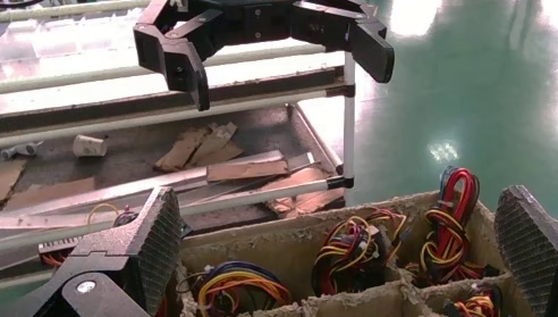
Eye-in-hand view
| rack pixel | (132, 168) |
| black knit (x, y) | Not found. |
